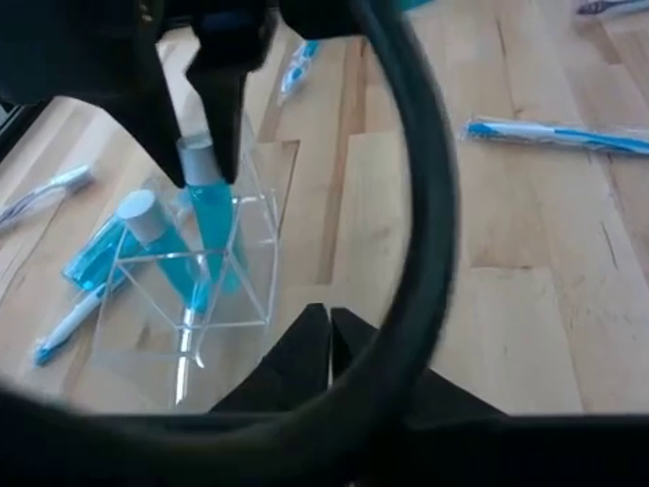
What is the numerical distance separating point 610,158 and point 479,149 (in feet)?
0.277

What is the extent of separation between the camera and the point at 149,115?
191 mm

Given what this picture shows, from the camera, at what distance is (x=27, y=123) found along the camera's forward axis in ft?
1.675

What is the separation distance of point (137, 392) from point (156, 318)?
53 millimetres

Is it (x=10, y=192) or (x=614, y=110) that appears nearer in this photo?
(x=614, y=110)

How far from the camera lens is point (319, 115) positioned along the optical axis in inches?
16.13

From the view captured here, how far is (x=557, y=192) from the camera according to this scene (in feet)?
1.004

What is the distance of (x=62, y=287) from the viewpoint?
0.330 metres

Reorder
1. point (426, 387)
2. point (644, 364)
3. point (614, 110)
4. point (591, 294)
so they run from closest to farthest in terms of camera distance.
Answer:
point (426, 387) < point (644, 364) < point (591, 294) < point (614, 110)

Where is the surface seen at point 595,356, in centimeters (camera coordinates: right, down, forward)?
(13.8, 5.8, 23.5)

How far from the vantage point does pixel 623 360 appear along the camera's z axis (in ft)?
0.759

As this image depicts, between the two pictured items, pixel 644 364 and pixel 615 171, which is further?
pixel 615 171

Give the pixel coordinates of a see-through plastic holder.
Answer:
(244,292)

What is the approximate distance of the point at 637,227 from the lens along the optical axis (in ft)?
0.913

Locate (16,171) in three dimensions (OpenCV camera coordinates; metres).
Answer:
(-0.339, -0.080, 0.453)

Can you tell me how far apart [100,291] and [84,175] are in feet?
0.513

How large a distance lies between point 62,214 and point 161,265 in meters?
0.208

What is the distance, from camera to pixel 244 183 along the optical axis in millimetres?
369
